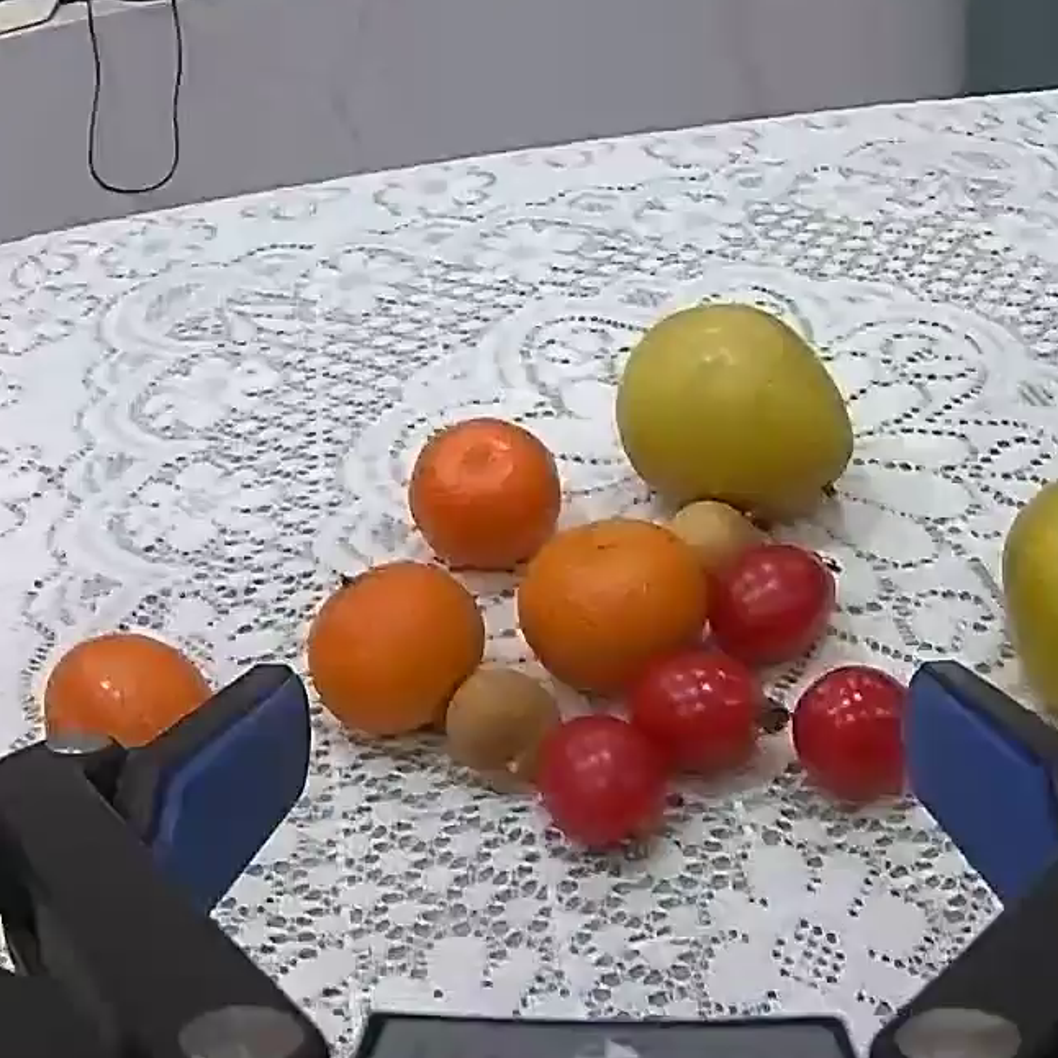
**If someone pokes the right side of the small bright orange mandarin at x=483, y=492 from the camera's perspective, does it slide closer or farther with respect to the large yellow-green pear-shaped fruit at x=729, y=411? Answer in JSON.**
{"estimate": "farther"}

**If you swept your gaze across the photo from one side edge to the other, which edge, right or left, should you start from to reach the large yellow-green pear-shaped fruit at x=729, y=411 as late as possible? Answer in JSON.**
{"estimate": "left"}

